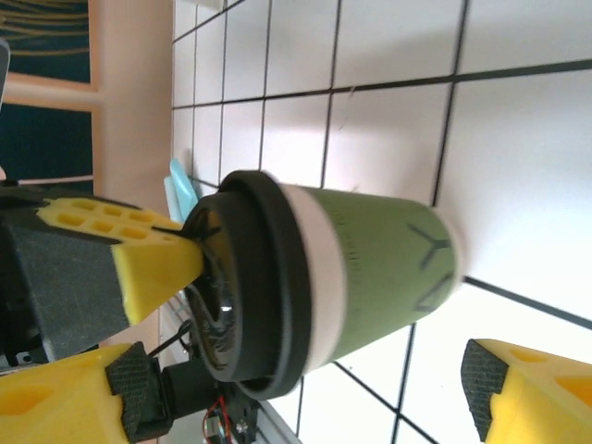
[request] From the camera, how far is the spot at (489, 262)? Roughly is fine.
[reply] About 177 mm
[request] From the camera, how far is the spot at (47, 14)? Roughly is fine.
[reply] About 539 mm
[request] From the camera, how far is the spot at (464, 72)? Roughly is fine.
[reply] About 182 mm
[request] From the camera, how far is the spot at (177, 241)? Roughly is fine.
[reply] About 153 mm
[request] From the camera, how far is the spot at (287, 252)? Roughly is fine.
[reply] About 115 mm
[request] From the camera, how far is the spot at (376, 205)? Roughly is fine.
[reply] About 159 mm
